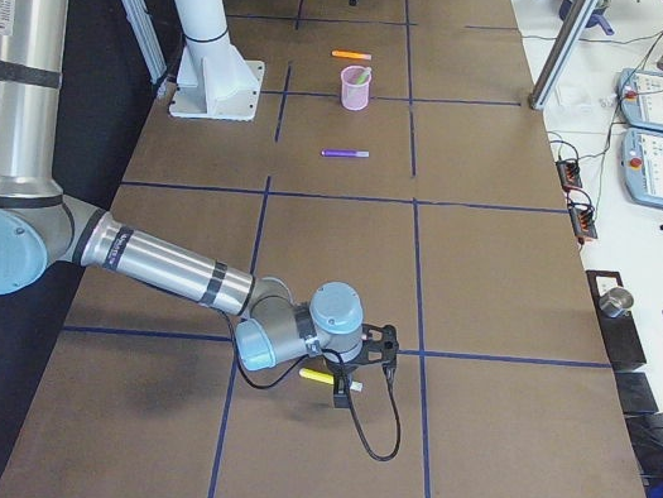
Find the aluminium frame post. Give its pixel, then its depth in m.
(567, 48), 1.247 m
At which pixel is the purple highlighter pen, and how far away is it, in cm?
(349, 153), 132.7 cm
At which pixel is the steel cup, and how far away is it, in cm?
(615, 301), 108.2 cm
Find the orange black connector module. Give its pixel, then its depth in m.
(568, 171), 1.385 m
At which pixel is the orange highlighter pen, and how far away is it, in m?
(341, 53), 1.582 m
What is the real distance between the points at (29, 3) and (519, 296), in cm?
105.4
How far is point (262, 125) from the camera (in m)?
1.398
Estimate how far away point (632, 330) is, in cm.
108.0
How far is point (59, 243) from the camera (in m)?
0.643
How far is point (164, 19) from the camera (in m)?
1.286
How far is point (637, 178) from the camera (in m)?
1.372
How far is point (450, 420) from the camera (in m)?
0.931
